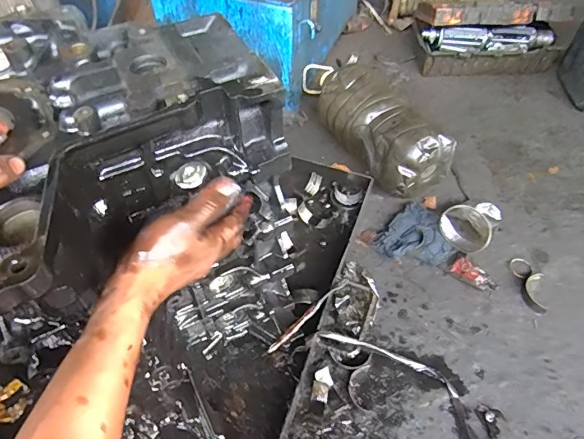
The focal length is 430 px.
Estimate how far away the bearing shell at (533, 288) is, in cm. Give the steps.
Edge pixels: (539, 273), (543, 311)
Physical size: about 6.9 cm
Size in the image = sqrt((543 - 539)^2 + (311 - 273)^2) = 38 px
Depth = focal length * physical size / size in the image = 430 * 6.9 / 38 = 78.1 cm
